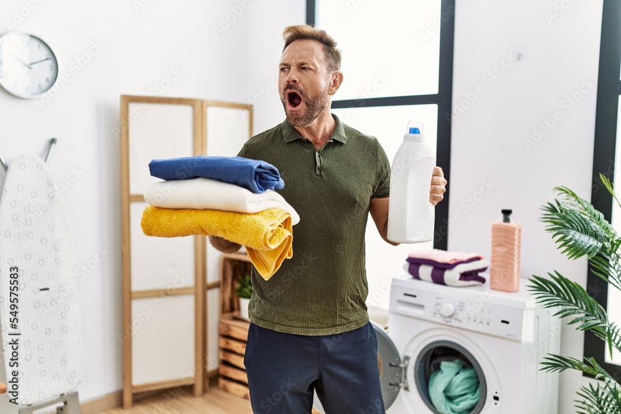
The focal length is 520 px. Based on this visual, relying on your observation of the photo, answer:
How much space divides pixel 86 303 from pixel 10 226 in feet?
2.02

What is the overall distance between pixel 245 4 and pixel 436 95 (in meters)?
1.47

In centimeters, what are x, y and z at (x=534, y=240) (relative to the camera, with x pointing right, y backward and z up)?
(98, -229, -15)

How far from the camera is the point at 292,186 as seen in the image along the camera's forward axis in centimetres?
139

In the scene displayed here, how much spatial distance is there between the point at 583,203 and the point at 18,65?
2.42 meters

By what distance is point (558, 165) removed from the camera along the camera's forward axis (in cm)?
223

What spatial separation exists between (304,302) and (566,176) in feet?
4.69

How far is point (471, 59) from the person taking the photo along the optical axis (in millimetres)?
2453

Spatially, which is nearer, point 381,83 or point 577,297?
point 577,297

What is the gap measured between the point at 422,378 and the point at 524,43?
1515 mm

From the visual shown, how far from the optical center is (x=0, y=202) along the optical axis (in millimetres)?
2268

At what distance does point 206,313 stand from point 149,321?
321mm

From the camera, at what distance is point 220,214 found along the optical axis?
1.09m

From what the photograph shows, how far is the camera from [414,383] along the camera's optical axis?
224cm

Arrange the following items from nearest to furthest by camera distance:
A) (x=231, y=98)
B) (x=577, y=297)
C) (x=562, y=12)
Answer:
(x=577, y=297), (x=562, y=12), (x=231, y=98)

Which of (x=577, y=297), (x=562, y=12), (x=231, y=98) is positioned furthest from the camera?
(x=231, y=98)

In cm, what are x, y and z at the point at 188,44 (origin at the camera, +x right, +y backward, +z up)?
(-71, -304, 94)

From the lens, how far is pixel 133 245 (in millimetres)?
2754

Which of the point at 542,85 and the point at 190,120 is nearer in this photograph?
the point at 542,85

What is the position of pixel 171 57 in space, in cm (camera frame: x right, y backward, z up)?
(-79, -297, 85)

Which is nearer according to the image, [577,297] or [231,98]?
[577,297]

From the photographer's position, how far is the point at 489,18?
2379mm

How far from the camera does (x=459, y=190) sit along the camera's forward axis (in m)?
2.51
